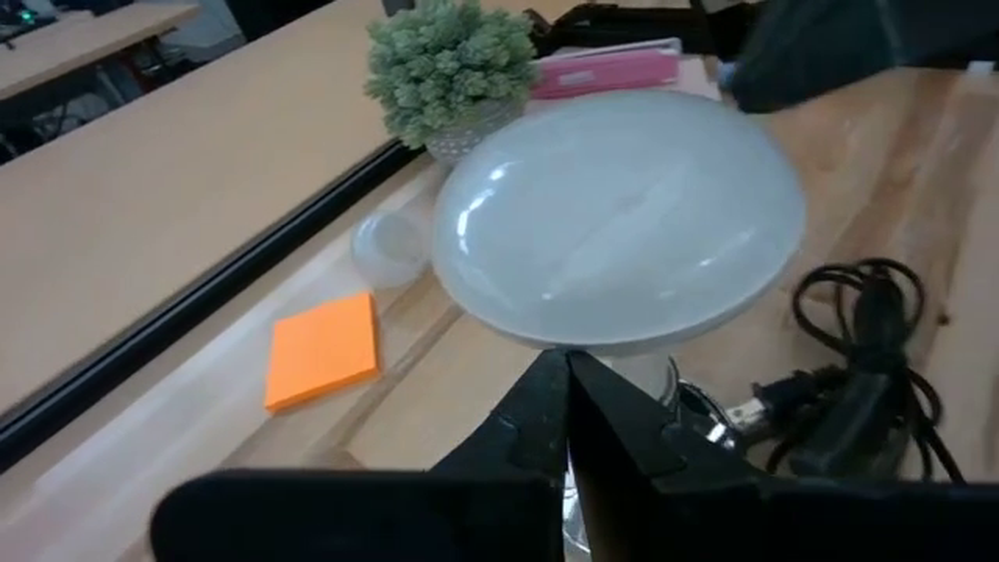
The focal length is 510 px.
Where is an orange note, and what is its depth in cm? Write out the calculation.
Position in the image: (323, 352)
Edge pixels: (271, 368), (375, 331)
Apparent size = sqrt((375 - 271)^2 + (368 - 331)^2) = 110 px
Real size: about 7.5 cm
Depth = focal length * real size / apparent size = 510 * 7.5 / 110 = 34.8 cm
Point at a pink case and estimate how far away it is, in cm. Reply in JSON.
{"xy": [581, 75], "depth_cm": 49.7}
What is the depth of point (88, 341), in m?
0.43
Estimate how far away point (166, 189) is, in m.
0.62
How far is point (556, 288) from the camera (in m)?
0.12
